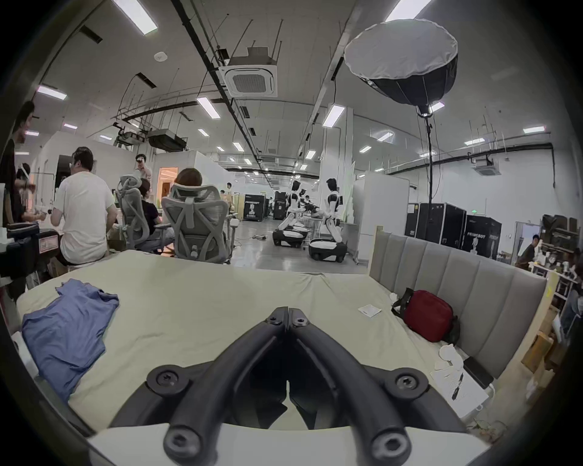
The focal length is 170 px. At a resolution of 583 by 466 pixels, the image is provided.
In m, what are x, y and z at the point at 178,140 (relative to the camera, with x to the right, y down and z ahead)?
(-4.498, -3.738, 5.302)

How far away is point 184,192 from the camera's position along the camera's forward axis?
102.2 cm

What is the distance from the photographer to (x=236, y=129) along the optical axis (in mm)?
6150

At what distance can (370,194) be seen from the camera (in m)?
2.975

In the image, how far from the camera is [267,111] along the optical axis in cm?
583.9

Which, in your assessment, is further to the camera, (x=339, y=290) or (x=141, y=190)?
(x=141, y=190)

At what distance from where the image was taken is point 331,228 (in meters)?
3.177

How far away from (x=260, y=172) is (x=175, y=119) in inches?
183.12

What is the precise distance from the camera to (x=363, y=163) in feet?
22.180

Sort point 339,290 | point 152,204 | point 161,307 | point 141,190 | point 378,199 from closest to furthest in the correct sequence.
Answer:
point 161,307 → point 339,290 → point 141,190 → point 152,204 → point 378,199

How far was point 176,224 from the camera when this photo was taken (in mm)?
1123

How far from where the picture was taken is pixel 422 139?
5.421m

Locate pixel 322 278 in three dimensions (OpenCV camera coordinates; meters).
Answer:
(0.202, 0.294, 1.094)

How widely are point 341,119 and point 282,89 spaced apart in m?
2.422

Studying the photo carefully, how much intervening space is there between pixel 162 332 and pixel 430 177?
189.1 centimetres

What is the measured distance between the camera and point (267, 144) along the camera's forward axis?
752.9 cm

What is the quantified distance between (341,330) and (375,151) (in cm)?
815.3

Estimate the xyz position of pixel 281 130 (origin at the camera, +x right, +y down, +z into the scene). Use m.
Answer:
(-0.445, -4.636, 6.936)

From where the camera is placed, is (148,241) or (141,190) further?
(148,241)

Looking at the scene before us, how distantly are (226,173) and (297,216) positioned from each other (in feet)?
16.807

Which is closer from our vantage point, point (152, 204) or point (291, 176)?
point (152, 204)

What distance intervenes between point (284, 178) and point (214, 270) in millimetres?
7094

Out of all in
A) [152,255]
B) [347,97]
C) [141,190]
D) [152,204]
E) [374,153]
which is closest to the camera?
[152,255]
